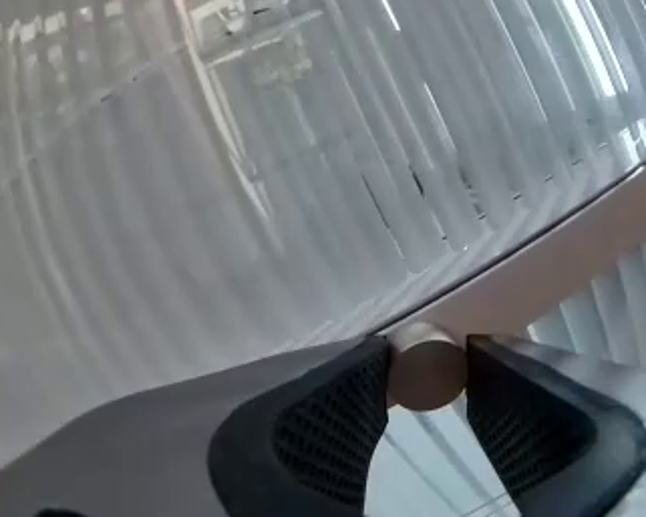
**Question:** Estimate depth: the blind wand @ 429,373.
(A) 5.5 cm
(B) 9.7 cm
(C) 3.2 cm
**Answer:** B

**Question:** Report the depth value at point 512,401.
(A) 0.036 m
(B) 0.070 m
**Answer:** B

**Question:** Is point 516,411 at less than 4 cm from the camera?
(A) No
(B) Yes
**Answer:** A

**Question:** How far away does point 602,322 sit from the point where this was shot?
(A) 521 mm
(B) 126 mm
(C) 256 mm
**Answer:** B

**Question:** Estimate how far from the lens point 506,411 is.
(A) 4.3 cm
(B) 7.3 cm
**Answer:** B

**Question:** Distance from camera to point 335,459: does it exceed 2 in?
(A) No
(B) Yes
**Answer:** B

